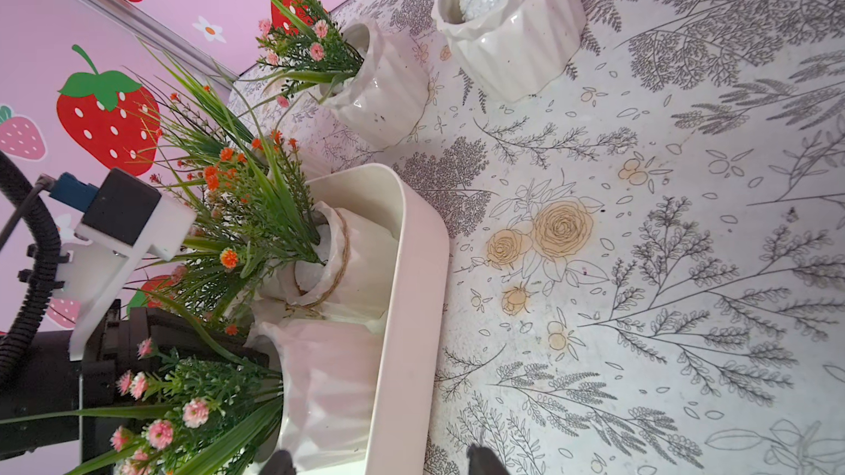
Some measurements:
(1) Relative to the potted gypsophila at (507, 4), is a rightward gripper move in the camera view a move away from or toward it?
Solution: toward
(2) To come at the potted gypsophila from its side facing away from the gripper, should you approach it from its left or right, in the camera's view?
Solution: right
